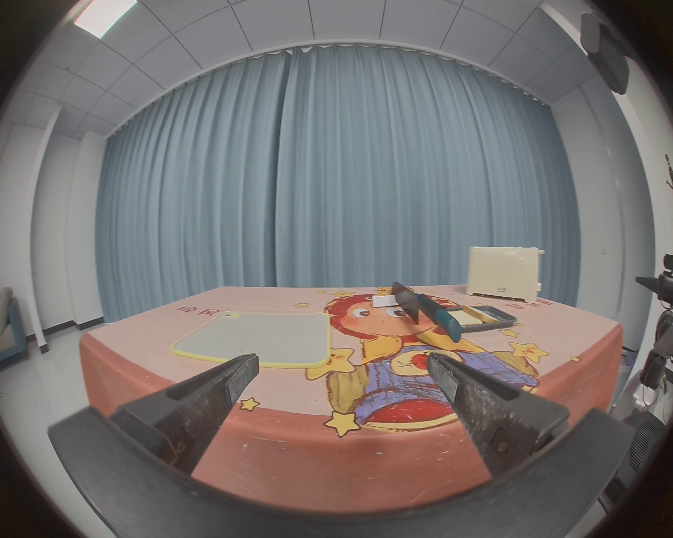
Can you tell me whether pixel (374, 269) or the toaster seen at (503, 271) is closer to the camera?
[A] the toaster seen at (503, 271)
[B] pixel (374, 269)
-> [A]
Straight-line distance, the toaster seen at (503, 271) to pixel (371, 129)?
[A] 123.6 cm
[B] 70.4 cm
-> [A]
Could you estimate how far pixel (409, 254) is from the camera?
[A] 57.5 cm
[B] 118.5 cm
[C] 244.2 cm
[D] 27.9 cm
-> [B]
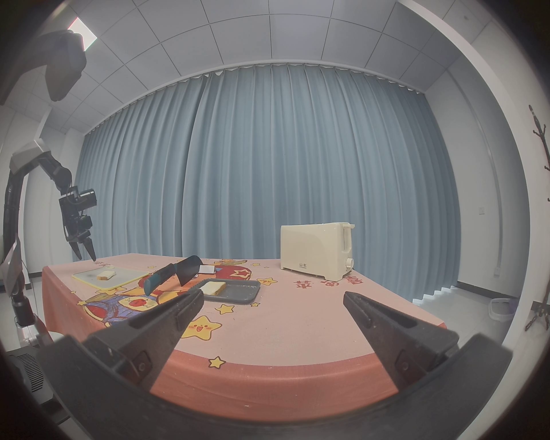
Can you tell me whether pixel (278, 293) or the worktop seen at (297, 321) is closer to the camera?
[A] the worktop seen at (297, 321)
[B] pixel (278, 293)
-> [A]
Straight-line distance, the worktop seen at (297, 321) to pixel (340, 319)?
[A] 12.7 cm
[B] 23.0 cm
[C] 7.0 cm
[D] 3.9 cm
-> [C]
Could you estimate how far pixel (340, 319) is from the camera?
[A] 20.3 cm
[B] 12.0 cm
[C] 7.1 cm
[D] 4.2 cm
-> [A]
